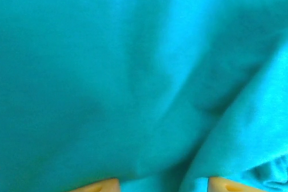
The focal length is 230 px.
Operator: to point at the t-shirt at (144, 54) how must the gripper move in left right and up down
Options: left: 0.7 centimeters; up: 5.3 centimeters | left: 0.7 centimeters; down: 5.3 centimeters
Robot: left: 0.7 centimeters; up: 5.3 centimeters
Operator: Say the depth of the t-shirt at (144, 54).
Options: 8.2 centimeters | 25.3 centimeters | 17.4 centimeters | 12.0 centimeters
Robot: 8.2 centimeters
